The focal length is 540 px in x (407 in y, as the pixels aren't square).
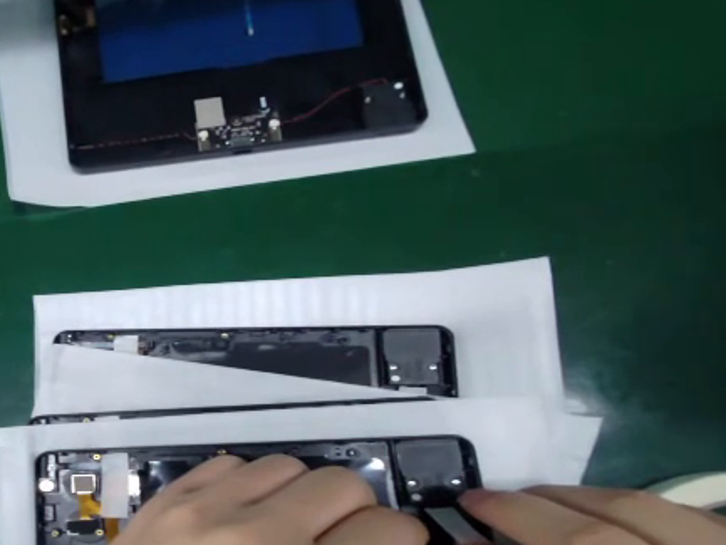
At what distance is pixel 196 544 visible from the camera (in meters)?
0.124

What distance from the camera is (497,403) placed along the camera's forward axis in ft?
0.722

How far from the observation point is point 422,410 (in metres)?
0.213

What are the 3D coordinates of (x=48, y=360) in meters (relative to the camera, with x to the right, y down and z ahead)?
(-0.119, 0.041, 0.193)

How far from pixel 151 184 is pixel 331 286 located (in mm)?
101

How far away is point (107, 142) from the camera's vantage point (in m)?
0.259

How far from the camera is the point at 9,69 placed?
0.266m

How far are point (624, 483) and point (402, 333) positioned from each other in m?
0.110

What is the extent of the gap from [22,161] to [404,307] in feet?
0.633

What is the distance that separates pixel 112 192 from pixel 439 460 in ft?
0.652

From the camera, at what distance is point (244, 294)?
0.755 ft

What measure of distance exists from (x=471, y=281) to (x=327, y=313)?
0.053m

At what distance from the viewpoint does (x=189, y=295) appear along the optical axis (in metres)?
0.224

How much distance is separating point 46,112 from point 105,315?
13.9 cm

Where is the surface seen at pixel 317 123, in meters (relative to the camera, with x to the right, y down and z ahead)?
(-0.023, -0.086, 0.284)

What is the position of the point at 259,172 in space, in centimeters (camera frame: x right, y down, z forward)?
(-4.5, -5.8, 26.4)

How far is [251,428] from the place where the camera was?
0.637ft

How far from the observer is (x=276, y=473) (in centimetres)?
16.1
